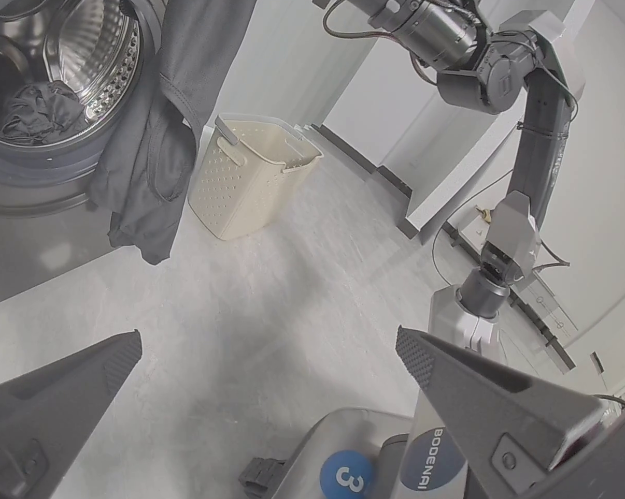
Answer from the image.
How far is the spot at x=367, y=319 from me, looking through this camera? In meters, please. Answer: 1.083 metres.
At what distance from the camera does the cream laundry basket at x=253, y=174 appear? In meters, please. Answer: 0.700 metres.
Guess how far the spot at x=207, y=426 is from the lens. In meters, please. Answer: 0.516 metres.
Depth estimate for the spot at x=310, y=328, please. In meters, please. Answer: 0.883 metres.
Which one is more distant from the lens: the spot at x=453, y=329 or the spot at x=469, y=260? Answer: The spot at x=469, y=260.
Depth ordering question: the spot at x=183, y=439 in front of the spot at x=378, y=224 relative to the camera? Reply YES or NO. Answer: YES.
